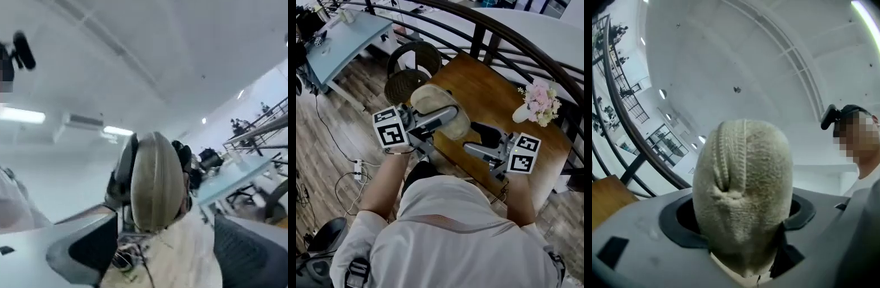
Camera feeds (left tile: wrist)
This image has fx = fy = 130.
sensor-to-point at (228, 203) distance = 7 feet.
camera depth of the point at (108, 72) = 8 feet.
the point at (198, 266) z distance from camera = 3 feet.
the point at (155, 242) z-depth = 7 feet.
